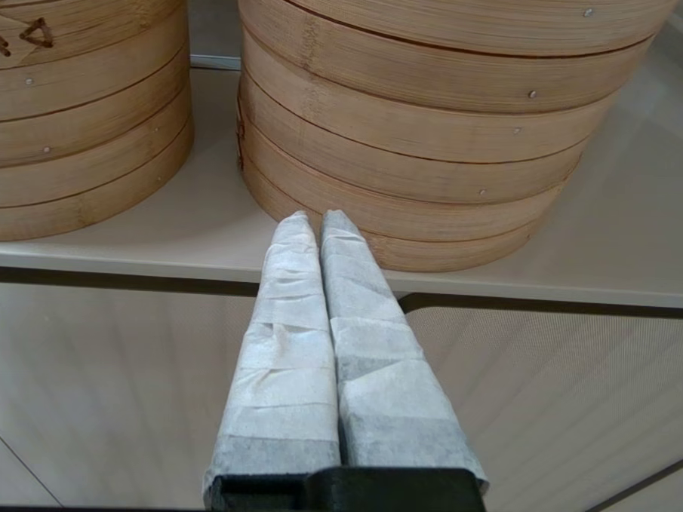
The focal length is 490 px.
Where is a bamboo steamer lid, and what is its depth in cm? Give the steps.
Location: (430, 7)
Edge pixels: (303, 8), (665, 18)
Size in the image = √((665 − 303)² + (18 − 8)²) = 362 px
Actual size ≈ 16.2 cm
Depth = focal length × actual size / size in the image = 490 × 16.2 / 362 = 21.9 cm
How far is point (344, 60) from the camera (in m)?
0.235
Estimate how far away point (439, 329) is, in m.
0.337
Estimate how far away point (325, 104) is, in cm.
25.7
